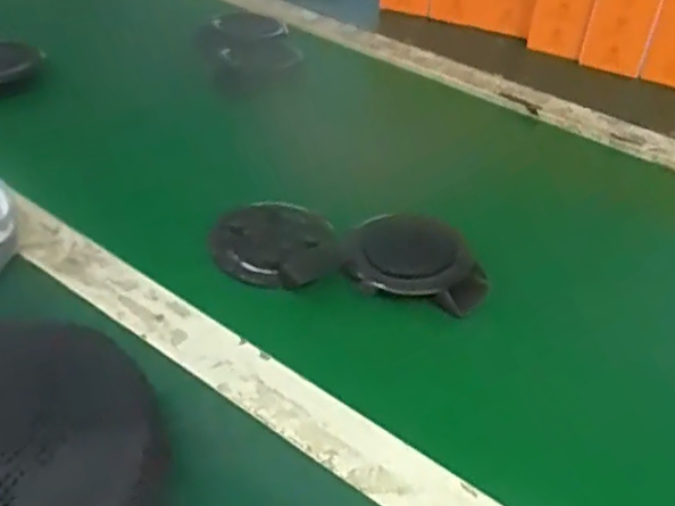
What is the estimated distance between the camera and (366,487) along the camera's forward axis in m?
0.377

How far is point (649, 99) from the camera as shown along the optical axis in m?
0.758

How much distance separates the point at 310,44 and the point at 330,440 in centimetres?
48.7

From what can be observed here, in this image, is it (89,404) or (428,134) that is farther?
(428,134)

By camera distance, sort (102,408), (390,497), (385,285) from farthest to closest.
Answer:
1. (385,285)
2. (390,497)
3. (102,408)

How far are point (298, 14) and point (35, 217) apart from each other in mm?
451

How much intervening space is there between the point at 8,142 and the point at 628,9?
0.710 m

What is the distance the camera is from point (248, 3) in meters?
0.851

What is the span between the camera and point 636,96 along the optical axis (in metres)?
0.763

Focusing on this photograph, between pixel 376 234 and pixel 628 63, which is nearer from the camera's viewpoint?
pixel 376 234

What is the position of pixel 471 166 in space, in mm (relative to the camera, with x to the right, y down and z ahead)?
(138, -91, 723)

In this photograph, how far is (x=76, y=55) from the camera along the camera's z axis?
0.784 meters

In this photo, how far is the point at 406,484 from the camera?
380mm

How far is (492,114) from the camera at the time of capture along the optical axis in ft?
2.310

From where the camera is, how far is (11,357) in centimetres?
35.7

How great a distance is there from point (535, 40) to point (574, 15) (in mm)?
52

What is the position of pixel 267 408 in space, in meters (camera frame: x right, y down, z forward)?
(-0.039, 0.085, 0.408)

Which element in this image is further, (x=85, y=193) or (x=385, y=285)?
(x=85, y=193)

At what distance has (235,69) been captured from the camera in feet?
2.525

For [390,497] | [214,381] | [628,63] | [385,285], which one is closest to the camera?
[390,497]

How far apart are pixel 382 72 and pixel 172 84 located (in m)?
0.244

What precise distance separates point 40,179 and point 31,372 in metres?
0.545

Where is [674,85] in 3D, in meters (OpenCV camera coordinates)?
(0.360, -0.179, 0.731)
